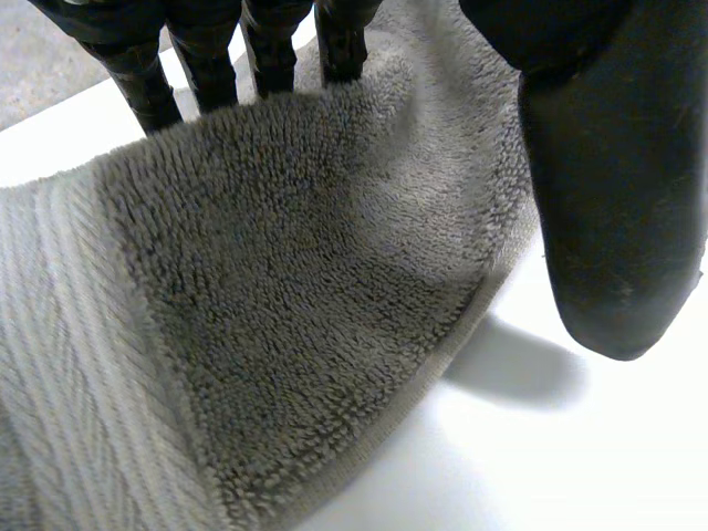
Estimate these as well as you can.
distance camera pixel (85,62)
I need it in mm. 588 mm from the camera.
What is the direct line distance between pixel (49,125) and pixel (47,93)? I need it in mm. Around 73 mm.
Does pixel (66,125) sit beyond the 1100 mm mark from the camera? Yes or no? No.
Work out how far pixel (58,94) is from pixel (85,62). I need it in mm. About 58 mm.
